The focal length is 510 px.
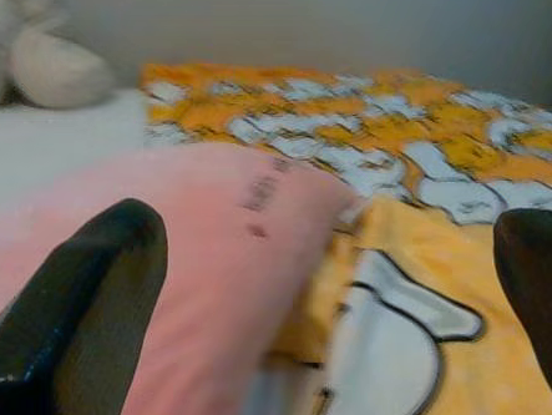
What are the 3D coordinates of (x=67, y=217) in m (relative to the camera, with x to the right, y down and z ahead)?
(-0.128, 0.006, 0.317)

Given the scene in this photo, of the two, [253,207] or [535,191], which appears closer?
[253,207]

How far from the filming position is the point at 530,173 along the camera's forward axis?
0.689m

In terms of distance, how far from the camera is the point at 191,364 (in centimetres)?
24.3

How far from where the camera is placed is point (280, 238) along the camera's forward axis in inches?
13.52

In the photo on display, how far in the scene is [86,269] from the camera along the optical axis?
0.073 meters

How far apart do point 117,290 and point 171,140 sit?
2.646ft

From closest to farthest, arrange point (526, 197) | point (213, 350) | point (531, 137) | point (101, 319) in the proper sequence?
point (101, 319)
point (213, 350)
point (526, 197)
point (531, 137)

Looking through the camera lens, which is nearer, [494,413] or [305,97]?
[494,413]

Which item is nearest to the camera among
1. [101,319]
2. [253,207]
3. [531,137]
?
[101,319]

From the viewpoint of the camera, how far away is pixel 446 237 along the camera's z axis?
42.4cm

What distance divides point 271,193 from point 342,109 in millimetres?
675

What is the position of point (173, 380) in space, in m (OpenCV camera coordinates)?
(-0.046, 0.078, 0.234)

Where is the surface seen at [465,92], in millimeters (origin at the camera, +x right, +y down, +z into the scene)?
(420, -255, 1108)

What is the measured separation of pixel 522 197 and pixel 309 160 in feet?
0.962

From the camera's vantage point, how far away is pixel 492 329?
34.6cm

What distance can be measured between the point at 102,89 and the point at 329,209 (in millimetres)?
817

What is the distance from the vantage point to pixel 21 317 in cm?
6.5

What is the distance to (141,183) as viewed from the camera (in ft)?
1.156

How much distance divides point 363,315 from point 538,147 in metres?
0.587

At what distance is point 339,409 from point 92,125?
78.5 cm

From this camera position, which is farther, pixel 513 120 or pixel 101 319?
pixel 513 120

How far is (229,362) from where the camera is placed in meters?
0.262
